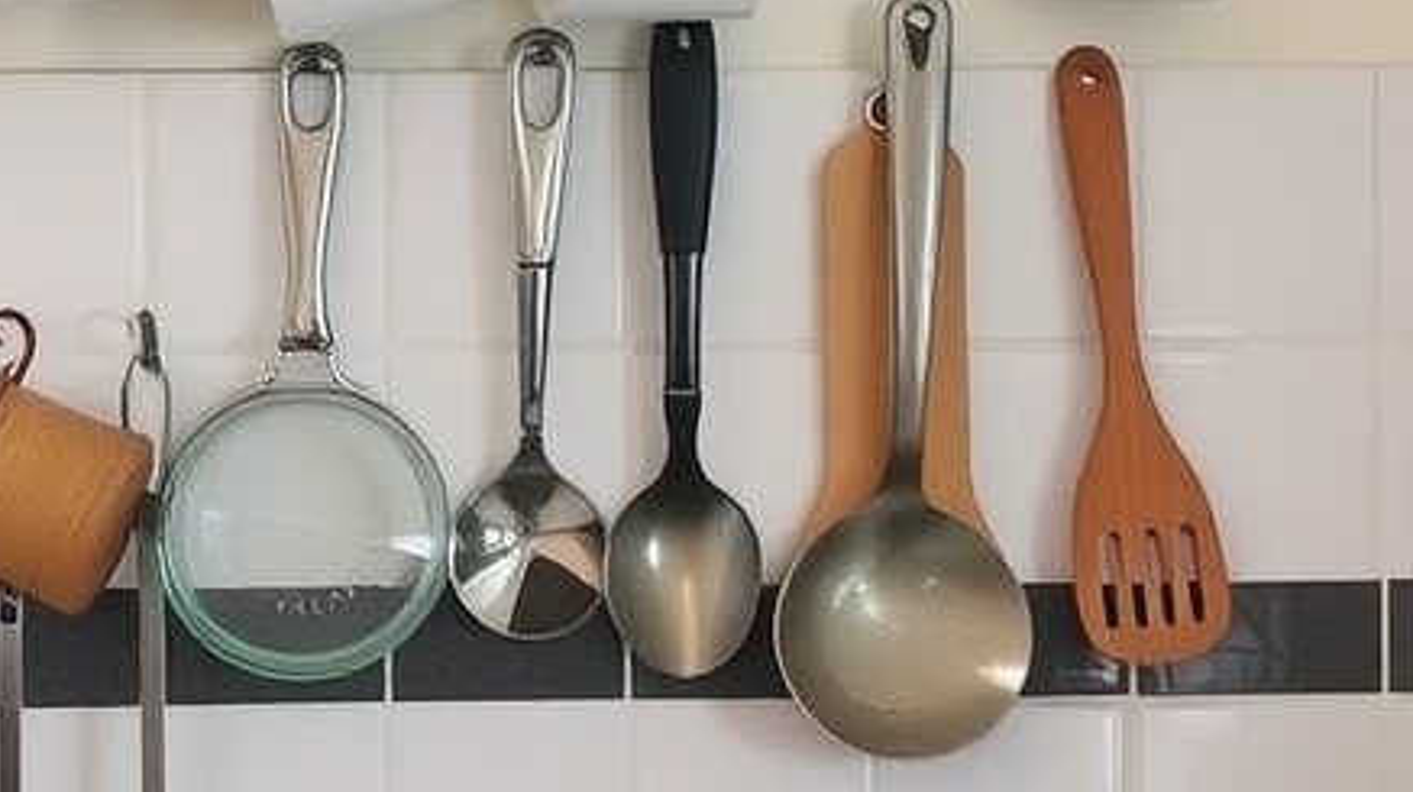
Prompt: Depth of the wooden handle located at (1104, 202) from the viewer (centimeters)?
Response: 159.7 cm

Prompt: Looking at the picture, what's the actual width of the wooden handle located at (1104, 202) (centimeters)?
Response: 2.2 cm

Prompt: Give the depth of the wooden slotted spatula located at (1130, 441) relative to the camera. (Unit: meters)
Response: 1.597 m

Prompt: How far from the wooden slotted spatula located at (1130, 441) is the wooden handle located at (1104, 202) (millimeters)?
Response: 94 mm

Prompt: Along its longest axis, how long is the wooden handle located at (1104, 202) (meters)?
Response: 0.134 m

